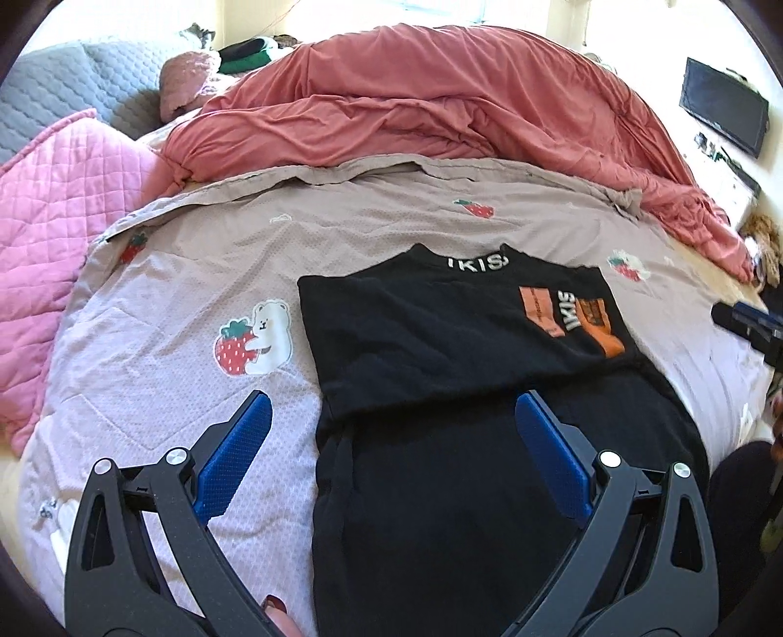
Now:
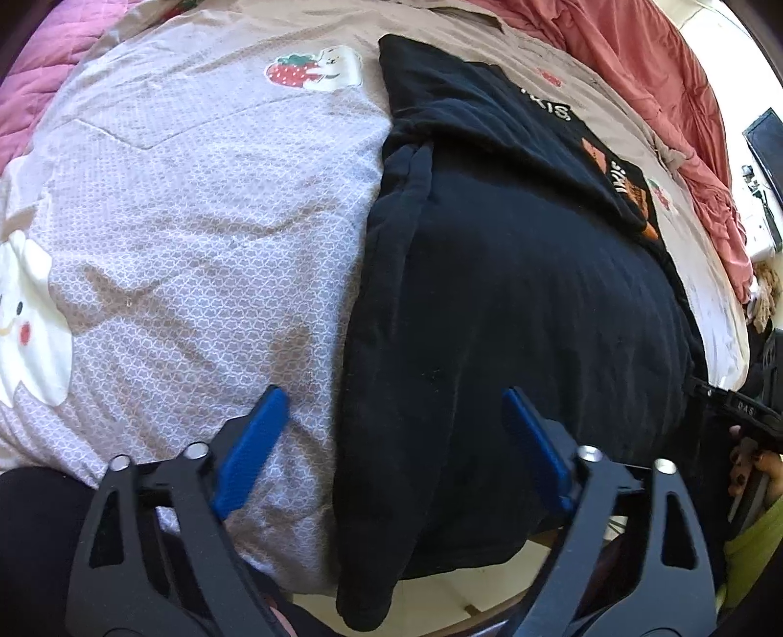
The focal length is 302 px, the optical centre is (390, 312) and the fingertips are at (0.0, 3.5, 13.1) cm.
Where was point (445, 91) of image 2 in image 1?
[359, 346]
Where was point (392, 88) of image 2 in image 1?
[316, 353]
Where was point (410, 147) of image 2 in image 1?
[334, 438]
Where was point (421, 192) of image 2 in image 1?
[343, 495]
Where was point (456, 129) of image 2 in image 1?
[369, 409]
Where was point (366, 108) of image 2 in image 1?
[298, 388]
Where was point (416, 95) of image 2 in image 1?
[335, 362]
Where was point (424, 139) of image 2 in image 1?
[344, 424]
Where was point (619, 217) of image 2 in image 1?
[568, 376]
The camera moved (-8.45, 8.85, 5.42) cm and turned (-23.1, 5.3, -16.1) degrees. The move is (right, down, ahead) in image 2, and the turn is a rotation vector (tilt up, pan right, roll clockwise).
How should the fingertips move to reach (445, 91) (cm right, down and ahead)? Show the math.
Match in image 1: (359, 346)
Lens distortion: too large to triangulate
Estimated depth ≈ 18.2 cm
Right of the camera ≈ 4.2 cm
Down from the camera ≈ -16.8 cm
Offset = (right, down, depth) - fingertips = (4.2, -16.8, 18.2) - (0.0, 3.5, 13.1) = (4.2, -20.3, 5.1) cm
If I closed now, would that point be between the fingertips? no
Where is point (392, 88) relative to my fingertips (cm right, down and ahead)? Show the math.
Match in image 1: (316, 353)
Lens distortion: too large to triangulate
Estimated depth ≈ 18.9 cm
Right of the camera ≈ 0.1 cm
Down from the camera ≈ -17.6 cm
Offset = (right, down, depth) - fingertips = (0.1, -17.6, 18.9) - (0.0, 3.5, 13.1) = (0.1, -21.1, 5.8) cm
If I closed now, would that point be between the fingertips? no
